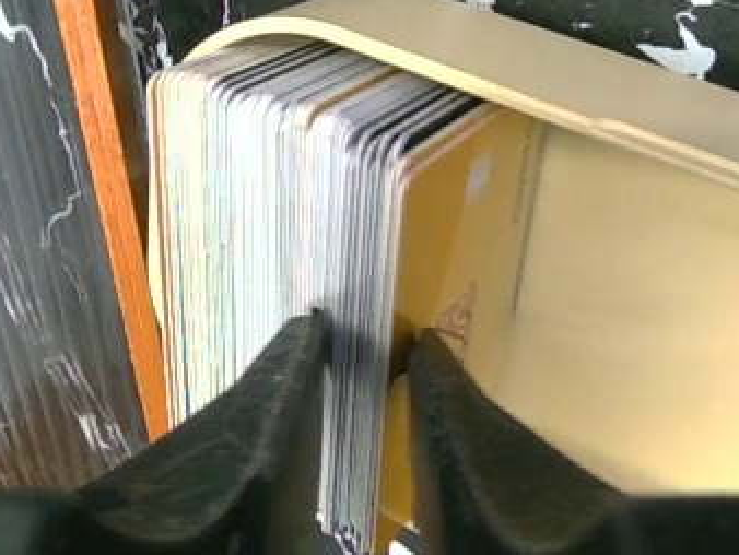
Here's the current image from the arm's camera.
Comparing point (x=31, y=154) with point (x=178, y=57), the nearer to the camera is point (x=178, y=57).
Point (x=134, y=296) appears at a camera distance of 22 cm.
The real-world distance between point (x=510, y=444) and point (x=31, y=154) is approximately 21 cm.
